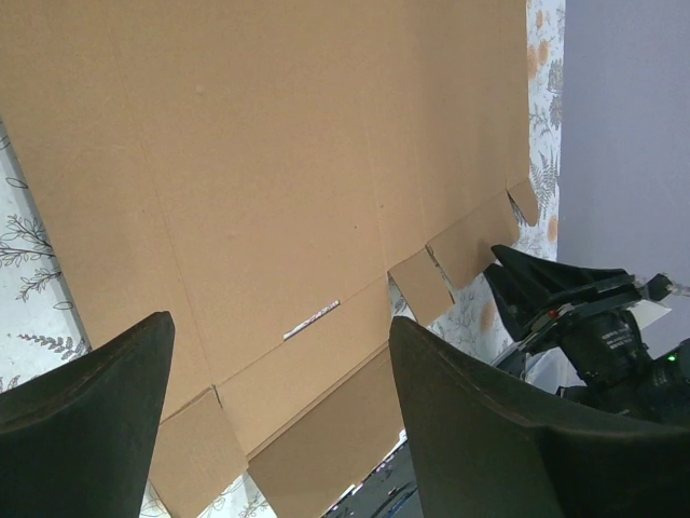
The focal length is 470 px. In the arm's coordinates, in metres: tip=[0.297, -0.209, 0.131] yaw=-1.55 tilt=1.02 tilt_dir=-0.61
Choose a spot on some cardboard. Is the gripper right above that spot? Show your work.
Cardboard: pixel (270, 146)
Where the gripper would land: (122, 281)
Offset right in the image ≈ 0.097 m
Offset up in the image ≈ 0.076 m
Image right, in the arm's axes = (cos(yaw), sin(yaw)) = (cos(-1.55), sin(-1.55)) = (0.021, -1.000)
Image up, in the arm's axes = (-sin(yaw), cos(yaw)) = (1.000, 0.021)
Move = offset right × image right + offset up × image up = 0.097 × (0.021, -1.000) + 0.076 × (1.000, 0.021) = (0.078, -0.095) m
Target = tip + move = (0.297, -0.209) + (0.078, -0.095) = (0.375, -0.304) m
Distance to move = √(0.078² + (-0.095)²) = 0.123 m
Lined up (within 0.02 m)? 0.123 ≥ 0.02, so no
